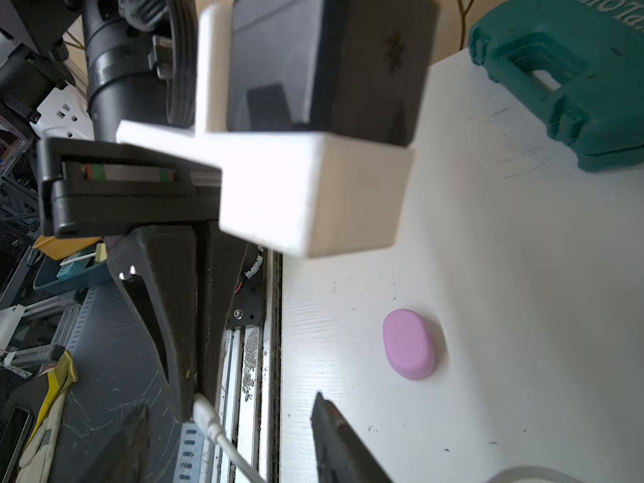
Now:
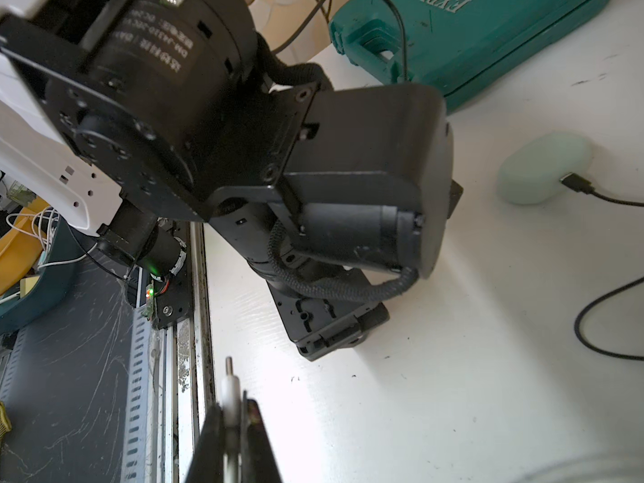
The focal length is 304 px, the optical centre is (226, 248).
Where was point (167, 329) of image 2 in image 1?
[235, 331]
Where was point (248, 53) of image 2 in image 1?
moved
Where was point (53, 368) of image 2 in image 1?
[118, 335]
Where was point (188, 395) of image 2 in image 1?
[251, 406]
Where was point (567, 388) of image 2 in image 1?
out of view
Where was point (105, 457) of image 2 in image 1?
[162, 438]
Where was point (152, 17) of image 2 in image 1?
moved
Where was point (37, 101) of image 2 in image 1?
moved
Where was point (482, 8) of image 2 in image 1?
out of view
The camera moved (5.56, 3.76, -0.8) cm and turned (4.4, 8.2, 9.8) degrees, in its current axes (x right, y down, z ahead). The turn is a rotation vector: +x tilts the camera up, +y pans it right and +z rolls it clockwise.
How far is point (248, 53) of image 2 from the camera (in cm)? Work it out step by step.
In image 1: it moved, so can't triangulate
Depth by eye ≈ 13.2 cm
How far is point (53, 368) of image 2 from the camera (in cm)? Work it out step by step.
In image 1: (118, 335)
Lens distortion: small, but non-square pixels can throw off triangulation
Depth by eye ≈ 53.7 cm
